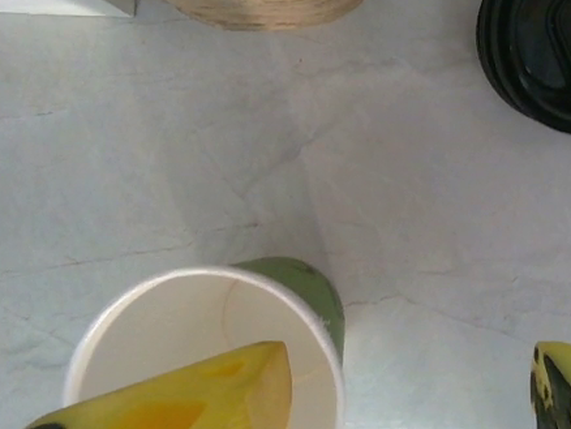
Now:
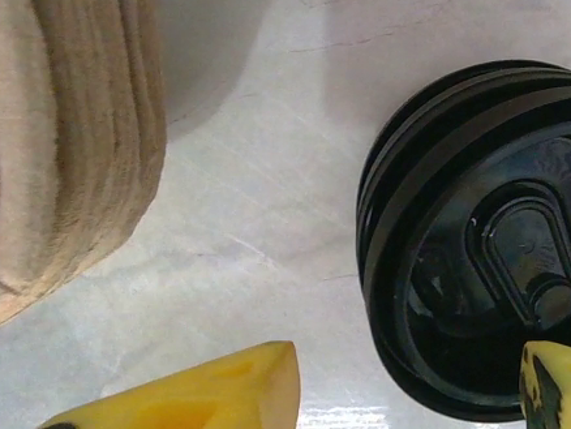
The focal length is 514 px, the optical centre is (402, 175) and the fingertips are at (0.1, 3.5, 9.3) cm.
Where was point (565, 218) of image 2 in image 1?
out of view
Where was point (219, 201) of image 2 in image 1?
[387, 30]
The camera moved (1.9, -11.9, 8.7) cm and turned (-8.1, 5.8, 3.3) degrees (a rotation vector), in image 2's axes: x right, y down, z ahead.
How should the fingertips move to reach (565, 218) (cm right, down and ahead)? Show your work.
Same point in image 1: out of view, so can't triangulate
Depth: about 13.8 cm
Right of the camera = (x - centre x) * depth / focal length = (565 - 402) * 13.8 / 514 = 4.4 cm
Down from the camera = (y - centre y) * depth / focal length = (218 - 175) * 13.8 / 514 = 1.2 cm
Offset = (right, down, depth) - fingertips = (4.4, 1.2, 13.8) - (0.1, 3.5, 9.3) = (4.3, -2.3, 4.5) cm
Is that point where the fingertips would close? no
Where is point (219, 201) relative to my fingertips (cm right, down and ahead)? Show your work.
Same point in image 1: (387, 30)
Lens distortion: small
Without the rotation = (387, 30) rotated by (8.1, -5.8, -3.3) degrees = (321, -51)
Disparity in y = -51 - 201 = -252 px
Pixels from centre = -51 - 175 = -226 px
Depth = (focal length * move down - pixels from centre * move ahead) / disparity = (514 * (-11.9) - (-226) * 8.7) / (-252) = (-6116.6 - (-1966.2)) / (-252) = -4150.4 / (-252) = 16.5 cm
Right of the camera = (x - centre x) * depth / focal length = (219 - 402) * 16.5 / 514 = -5.9 cm
Down from the camera = (y - centre y) * depth / focal length = (201 - 175) * 16.5 / 514 = 0.8 cm
Offset = (right, down, depth) - fingertips = (-5.9, 0.8, 16.5) - (0.1, 3.5, 9.3) = (-6.0, -2.7, 7.2) cm
Is that point where the fingertips would close? no
